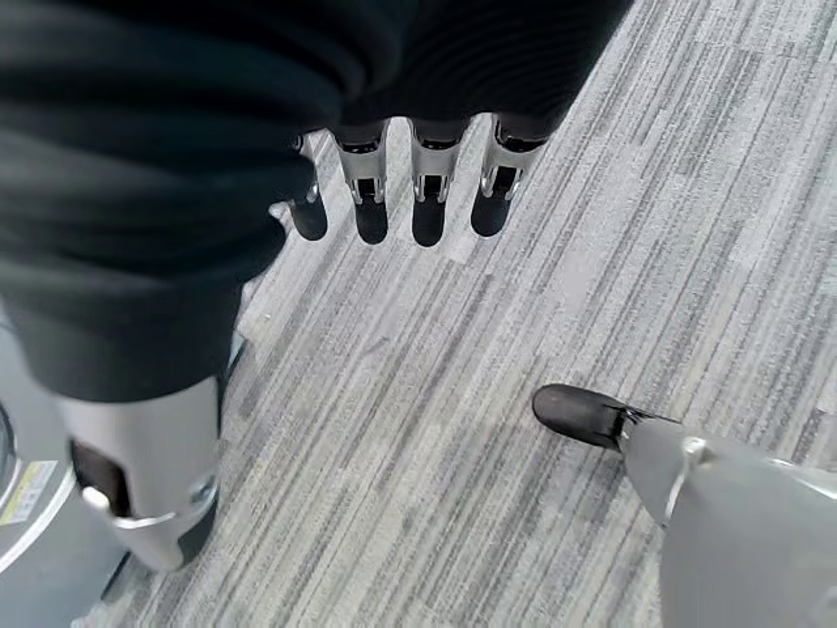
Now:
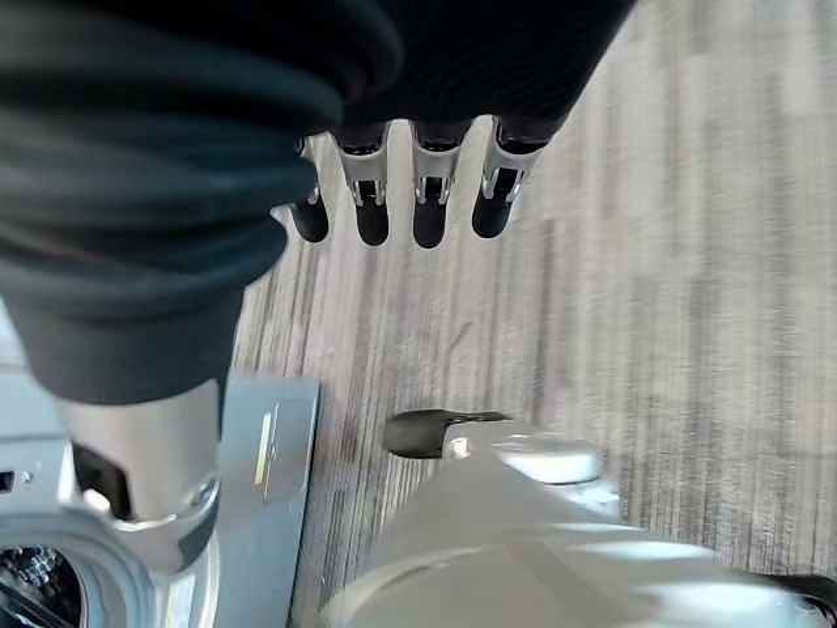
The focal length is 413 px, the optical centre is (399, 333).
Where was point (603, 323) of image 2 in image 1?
[496, 383]
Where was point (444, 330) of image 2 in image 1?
[364, 336]
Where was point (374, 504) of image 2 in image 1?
[248, 463]
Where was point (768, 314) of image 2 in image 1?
hidden
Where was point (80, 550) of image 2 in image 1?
out of view
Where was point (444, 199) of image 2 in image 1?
on the gripper
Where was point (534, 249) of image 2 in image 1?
[467, 295]
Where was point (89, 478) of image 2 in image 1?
on the gripper
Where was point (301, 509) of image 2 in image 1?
hidden
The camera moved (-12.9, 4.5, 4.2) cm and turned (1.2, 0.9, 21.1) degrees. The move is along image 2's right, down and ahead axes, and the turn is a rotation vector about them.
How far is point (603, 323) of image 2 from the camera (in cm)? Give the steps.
Same point in image 1: (496, 383)
Lens distortion: small
Without the rotation = (496, 383) rotated by (-1.2, -0.9, -21.1) degrees = (503, 354)
Parallax in x = 503 - 603 = -100 px
Pixels from centre = 503 - 399 = 104 px
Depth = (focal length * move right - pixels from centre * move ahead) / parallax = (413 * (-12.9) - 104 * 4.2) / (-100) = (-5327.7 - 436.8) / (-100) = -5764.5 / (-100) = 57.6 cm
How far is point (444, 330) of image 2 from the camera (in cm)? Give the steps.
Same point in image 1: (364, 336)
Lens distortion: small
Without the rotation = (364, 336) rotated by (-1.2, -0.9, -21.1) degrees = (363, 358)
Parallax in x = 363 - 444 = -81 px
Pixels from centre = 363 - 399 = -36 px
Depth = (focal length * move right - pixels from centre * move ahead) / parallax = (413 * (-12.9) - (-36) * 4.2) / (-81) = (-5327.7 - (-151.2)) / (-81) = -5176.5 / (-81) = 63.9 cm
